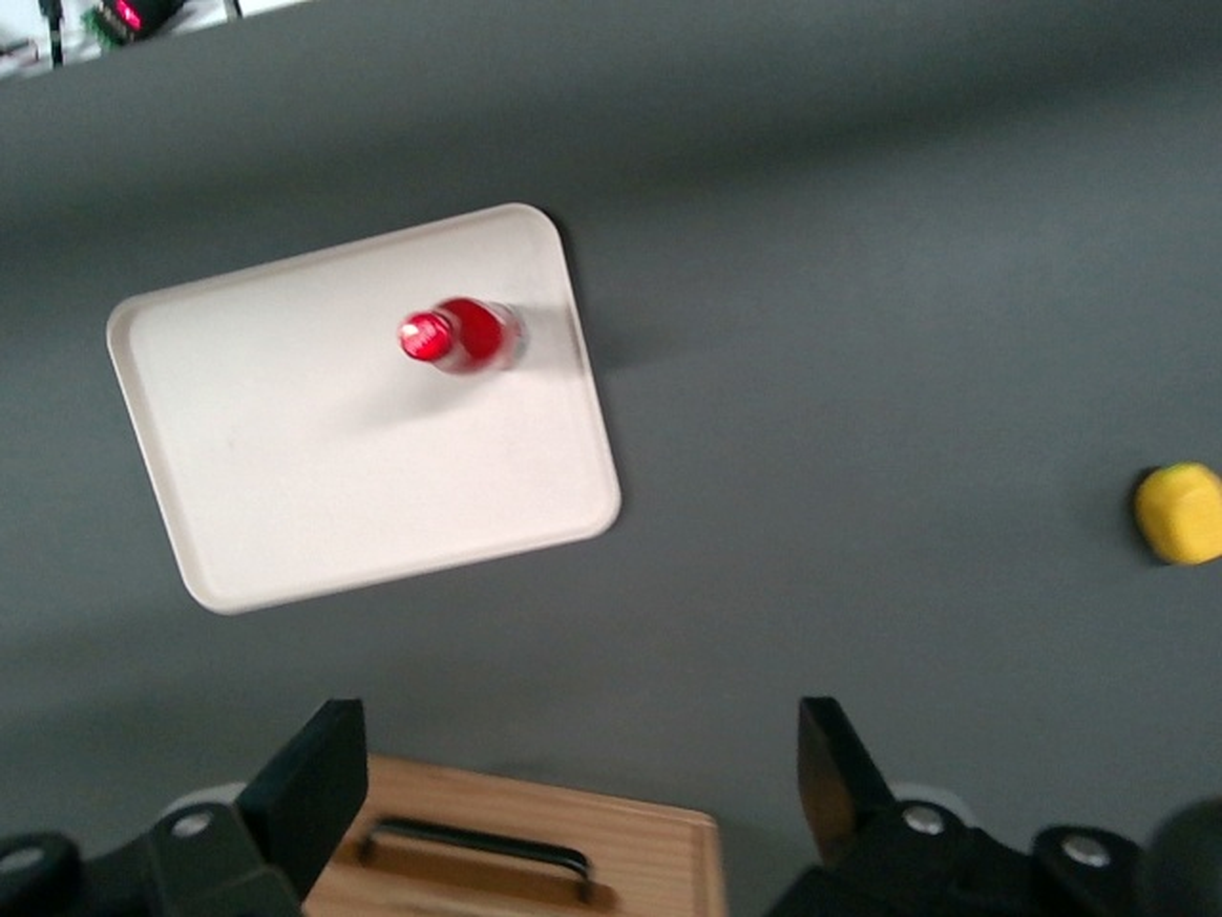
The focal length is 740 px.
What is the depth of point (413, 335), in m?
0.40
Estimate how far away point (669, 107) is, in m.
0.55
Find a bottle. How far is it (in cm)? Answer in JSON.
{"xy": [464, 335], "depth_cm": 42.2}
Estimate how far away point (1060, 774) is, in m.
0.62
